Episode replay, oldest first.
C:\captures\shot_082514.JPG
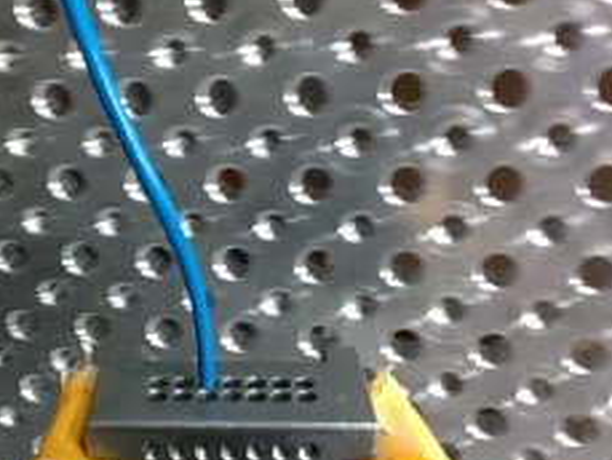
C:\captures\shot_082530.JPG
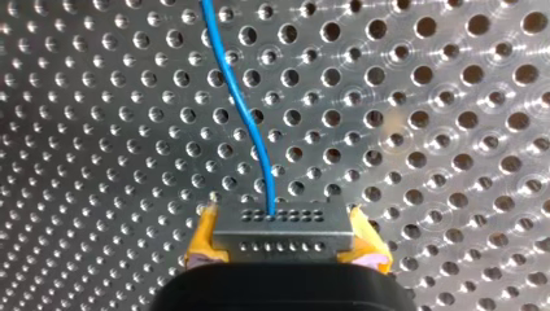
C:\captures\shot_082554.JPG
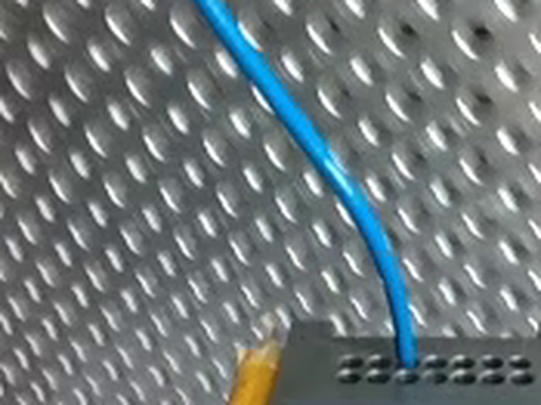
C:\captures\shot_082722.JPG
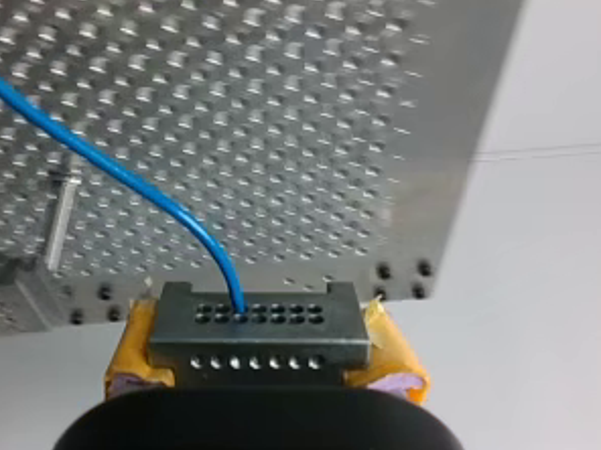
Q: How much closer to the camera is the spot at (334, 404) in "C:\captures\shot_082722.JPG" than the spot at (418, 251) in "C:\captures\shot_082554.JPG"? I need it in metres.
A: 0.205 metres
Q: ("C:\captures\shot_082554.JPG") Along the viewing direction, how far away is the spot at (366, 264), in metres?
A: ~0.299 metres
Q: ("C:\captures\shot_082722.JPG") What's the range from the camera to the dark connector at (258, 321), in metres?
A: ~0.120 metres
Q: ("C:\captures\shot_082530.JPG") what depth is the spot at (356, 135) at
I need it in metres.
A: ~0.194 metres
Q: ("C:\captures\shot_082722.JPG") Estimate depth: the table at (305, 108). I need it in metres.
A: ~0.346 metres
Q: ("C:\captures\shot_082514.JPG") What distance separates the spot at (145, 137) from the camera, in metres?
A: ~0.186 metres
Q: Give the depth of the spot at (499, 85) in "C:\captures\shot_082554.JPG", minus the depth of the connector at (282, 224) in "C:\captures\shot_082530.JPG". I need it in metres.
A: 0.125 metres
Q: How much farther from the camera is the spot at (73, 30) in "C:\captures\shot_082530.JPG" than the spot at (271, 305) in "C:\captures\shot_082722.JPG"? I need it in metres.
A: 0.094 metres
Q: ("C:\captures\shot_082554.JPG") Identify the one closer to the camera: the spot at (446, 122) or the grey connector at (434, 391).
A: the grey connector at (434, 391)
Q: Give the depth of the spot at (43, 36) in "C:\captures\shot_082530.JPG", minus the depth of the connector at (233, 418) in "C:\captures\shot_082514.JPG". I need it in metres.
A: 0.112 metres
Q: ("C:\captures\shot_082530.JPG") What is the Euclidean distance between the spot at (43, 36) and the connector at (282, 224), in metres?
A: ~0.196 metres
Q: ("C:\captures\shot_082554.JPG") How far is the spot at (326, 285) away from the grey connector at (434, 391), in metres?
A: ~0.197 metres
